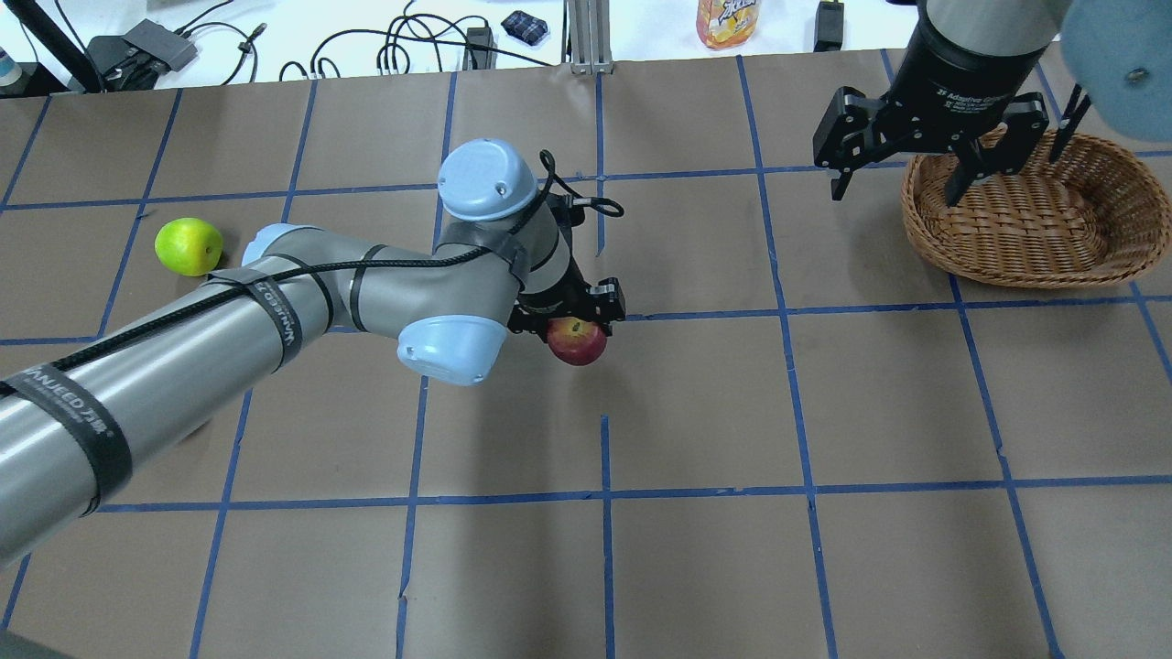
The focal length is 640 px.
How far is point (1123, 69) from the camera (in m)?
0.240
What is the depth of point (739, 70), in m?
1.053
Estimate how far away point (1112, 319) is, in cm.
84.2
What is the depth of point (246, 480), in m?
0.818
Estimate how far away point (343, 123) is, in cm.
105.3
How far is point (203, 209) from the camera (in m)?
0.997
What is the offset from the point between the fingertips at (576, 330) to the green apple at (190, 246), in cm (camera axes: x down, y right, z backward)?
-11.8, -54.1, -9.6
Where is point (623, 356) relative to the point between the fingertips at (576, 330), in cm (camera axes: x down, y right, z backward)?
3.5, 6.2, -6.1
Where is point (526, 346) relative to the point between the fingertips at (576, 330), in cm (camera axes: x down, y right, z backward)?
2.1, -6.9, -7.1
